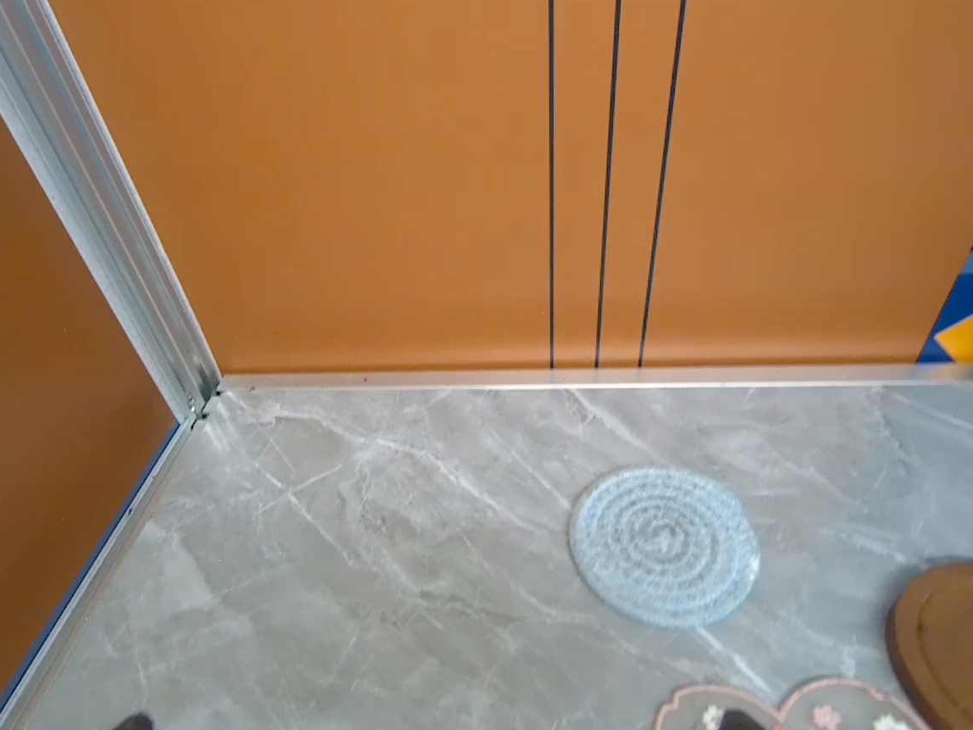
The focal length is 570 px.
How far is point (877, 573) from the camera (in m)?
0.311
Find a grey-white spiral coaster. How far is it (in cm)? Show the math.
Pixel: (662, 541)
Endpoints: (570, 548), (758, 548)
Size in the image = 758 − 570 = 188 px
Physical size ≈ 10.5 cm
Distance from the camera = focal length × physical size / size in the image = 570 × 10.5 / 188 = 31.8 cm
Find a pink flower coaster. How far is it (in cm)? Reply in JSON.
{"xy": [848, 728], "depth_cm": 26.1}
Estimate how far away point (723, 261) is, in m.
0.417
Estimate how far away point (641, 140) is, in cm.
37.2
